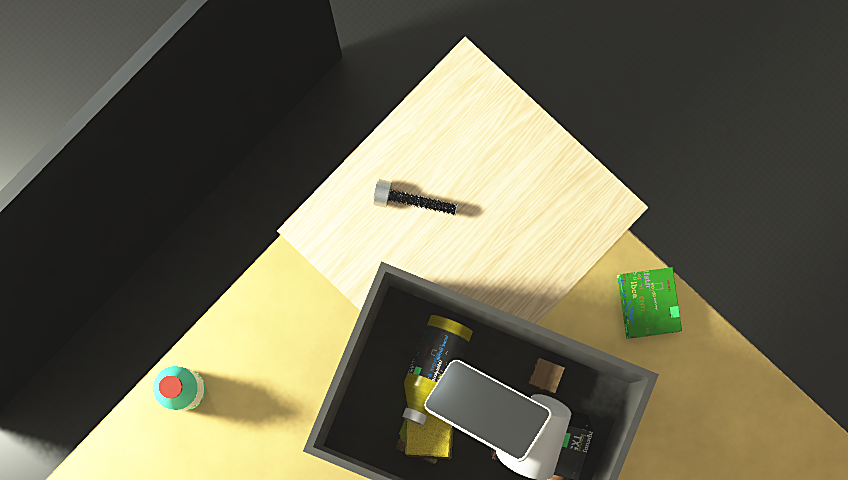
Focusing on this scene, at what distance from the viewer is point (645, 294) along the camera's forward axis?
2.448 meters

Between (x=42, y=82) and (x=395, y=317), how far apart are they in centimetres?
124.1

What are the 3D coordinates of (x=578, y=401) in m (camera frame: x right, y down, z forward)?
(0.214, 0.224, 2.458)

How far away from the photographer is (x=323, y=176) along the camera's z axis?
339.3 centimetres

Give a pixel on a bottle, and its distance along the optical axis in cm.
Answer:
(432, 363), 231.6 cm

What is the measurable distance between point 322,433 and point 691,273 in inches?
48.89

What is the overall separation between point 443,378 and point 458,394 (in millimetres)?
32

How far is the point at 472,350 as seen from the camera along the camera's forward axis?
2466 mm

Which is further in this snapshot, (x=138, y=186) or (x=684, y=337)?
(x=138, y=186)

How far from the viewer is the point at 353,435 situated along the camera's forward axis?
245.4cm

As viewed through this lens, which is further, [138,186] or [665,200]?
[665,200]

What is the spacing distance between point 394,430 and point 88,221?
25.93 inches

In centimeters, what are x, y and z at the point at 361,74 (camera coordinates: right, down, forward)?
(-12.0, -31.8, 341.4)

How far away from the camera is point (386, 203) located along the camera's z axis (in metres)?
2.460

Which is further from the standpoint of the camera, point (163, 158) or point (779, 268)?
point (779, 268)

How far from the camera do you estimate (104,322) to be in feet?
11.036

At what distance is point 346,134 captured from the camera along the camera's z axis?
11.159 ft

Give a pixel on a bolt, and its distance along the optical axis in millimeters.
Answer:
[389, 195], 2464 millimeters

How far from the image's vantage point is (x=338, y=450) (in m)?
2.452
